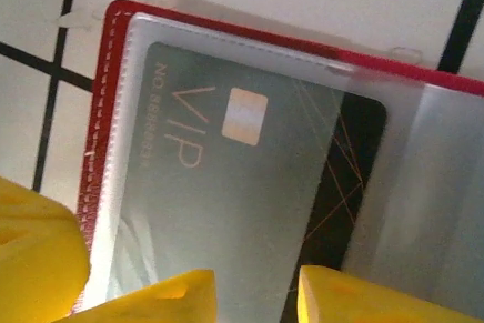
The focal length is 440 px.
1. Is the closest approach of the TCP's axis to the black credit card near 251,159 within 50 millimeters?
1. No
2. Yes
2.
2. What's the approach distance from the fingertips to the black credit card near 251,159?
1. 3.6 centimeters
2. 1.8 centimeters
2.
